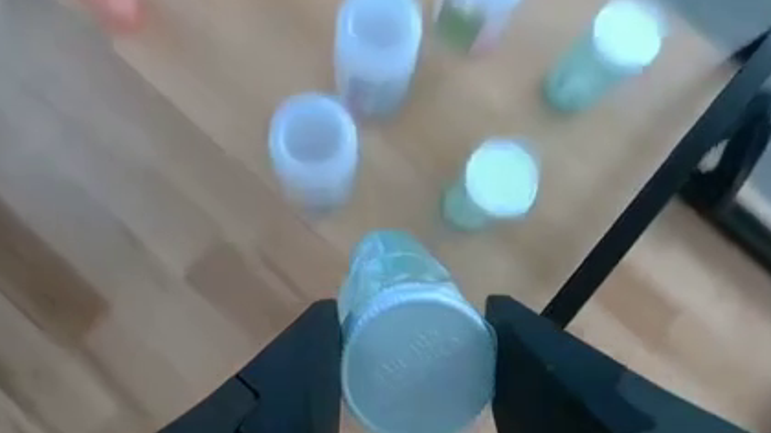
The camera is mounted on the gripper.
the pale teal bottle at pixel x=612, y=54 - width	23 millimetres
camera range to the pale teal bottle at pixel x=612, y=54	217 millimetres
